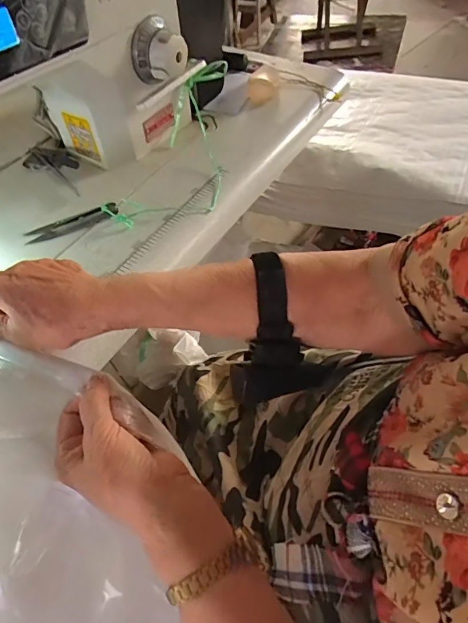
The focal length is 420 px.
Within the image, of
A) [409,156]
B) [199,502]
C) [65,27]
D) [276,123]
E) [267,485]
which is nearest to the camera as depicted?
[199,502]

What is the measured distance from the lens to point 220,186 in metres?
0.482

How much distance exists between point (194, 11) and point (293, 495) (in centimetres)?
57.4

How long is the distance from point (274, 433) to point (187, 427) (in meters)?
0.151

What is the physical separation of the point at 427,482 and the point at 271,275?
6.49 inches

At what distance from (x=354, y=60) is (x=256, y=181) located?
0.948 metres

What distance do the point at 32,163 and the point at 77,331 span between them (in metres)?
0.314

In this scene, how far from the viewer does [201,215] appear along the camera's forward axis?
1.500ft

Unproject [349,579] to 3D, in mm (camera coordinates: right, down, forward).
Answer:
(79, 183, 287)

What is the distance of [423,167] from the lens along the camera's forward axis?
0.715 metres

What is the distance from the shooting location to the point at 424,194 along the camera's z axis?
0.691m

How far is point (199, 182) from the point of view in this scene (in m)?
0.480

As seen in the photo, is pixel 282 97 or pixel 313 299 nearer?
pixel 313 299

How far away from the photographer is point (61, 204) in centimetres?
47.1

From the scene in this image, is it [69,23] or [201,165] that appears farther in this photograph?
[201,165]

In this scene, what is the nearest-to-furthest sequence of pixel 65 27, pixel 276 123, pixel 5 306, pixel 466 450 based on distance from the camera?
pixel 466 450 → pixel 5 306 → pixel 65 27 → pixel 276 123

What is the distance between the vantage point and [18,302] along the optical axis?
30.9cm

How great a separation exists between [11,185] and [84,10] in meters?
0.210

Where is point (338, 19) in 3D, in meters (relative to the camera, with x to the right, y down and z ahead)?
(0.319, -0.888, 1.300)

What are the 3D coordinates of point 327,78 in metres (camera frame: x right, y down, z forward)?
(0.130, -0.323, 0.590)

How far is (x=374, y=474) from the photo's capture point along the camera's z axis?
260 millimetres

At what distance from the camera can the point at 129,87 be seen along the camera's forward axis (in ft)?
1.505

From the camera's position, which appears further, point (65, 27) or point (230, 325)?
point (65, 27)
